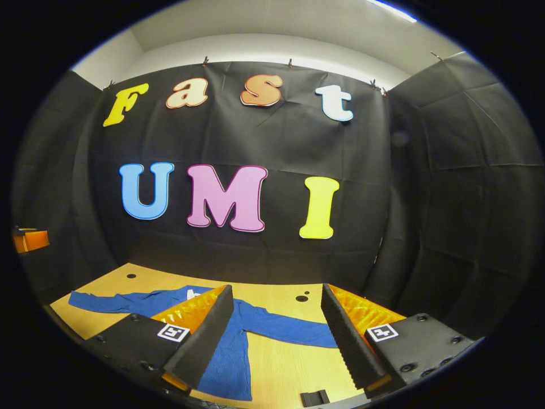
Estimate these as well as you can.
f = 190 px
From this vantage point, how far off is the point at (192,113) (cm)?
73.1

Quick check: how far is the point at (365,97) from the point at (180,248) (cm)?
138.0

what depth is the point at (180,248) at
Measure in cm.
78.1

I want to know how far the point at (195,235) is from the camera. Measure in cm.
77.7

Give the 3D distance separating the point at (181,276) and the point at (347,275). Measure in cm.
88.3

The point at (192,113) to the point at (195,235), how far (cm)?
67.7

The point at (347,275) closer than 38 cm to the lens? (Y/N)
N

Checking: how far is the point at (365,97) from my camera right now (cm)?
79.2

